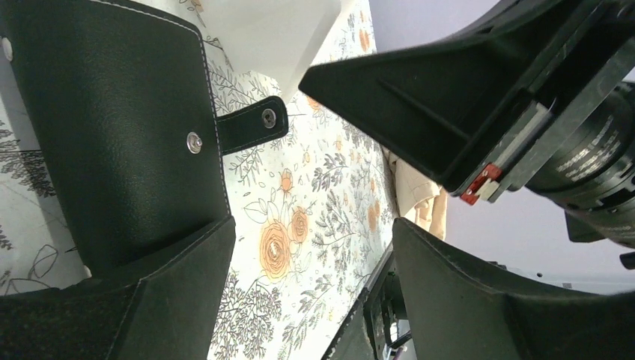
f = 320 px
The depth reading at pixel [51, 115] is ten centimetres.
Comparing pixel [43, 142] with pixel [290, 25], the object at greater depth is pixel [290, 25].
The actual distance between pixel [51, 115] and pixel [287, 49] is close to twelve centimetres.
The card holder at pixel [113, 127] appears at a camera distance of ten centimetres.
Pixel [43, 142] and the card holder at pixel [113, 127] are two centimetres apart.
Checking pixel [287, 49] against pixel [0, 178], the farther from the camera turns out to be pixel [287, 49].
